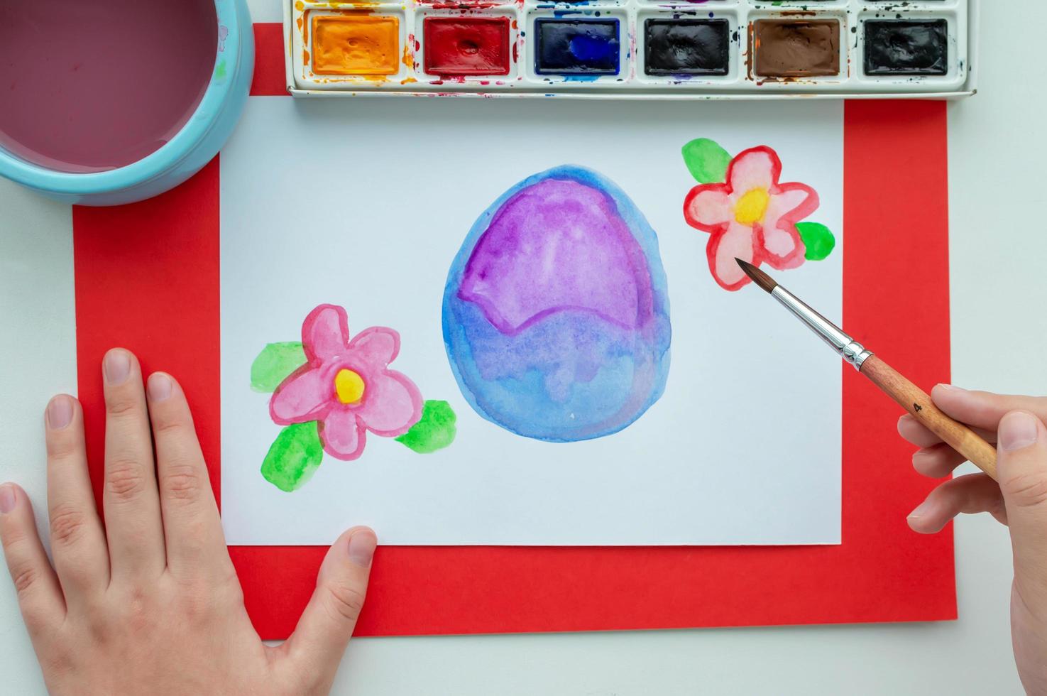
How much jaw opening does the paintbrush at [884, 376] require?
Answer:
0.7 centimeters
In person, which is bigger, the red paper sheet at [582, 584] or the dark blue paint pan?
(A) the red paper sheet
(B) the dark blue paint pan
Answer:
(A) the red paper sheet
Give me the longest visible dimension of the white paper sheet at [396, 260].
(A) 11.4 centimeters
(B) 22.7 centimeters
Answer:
(B) 22.7 centimeters
